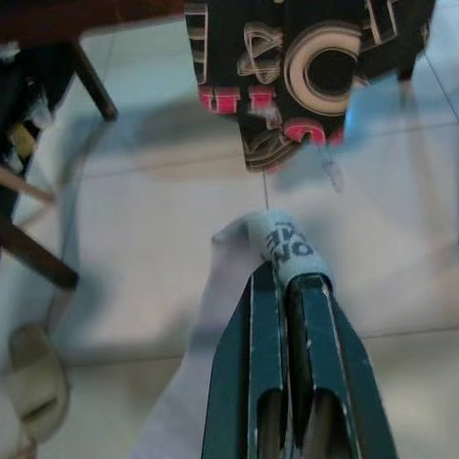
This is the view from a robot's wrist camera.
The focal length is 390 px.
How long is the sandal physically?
About 0.256 m
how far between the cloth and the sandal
About 0.920 m
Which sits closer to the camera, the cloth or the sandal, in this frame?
The cloth
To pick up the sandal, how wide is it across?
About 0.118 m
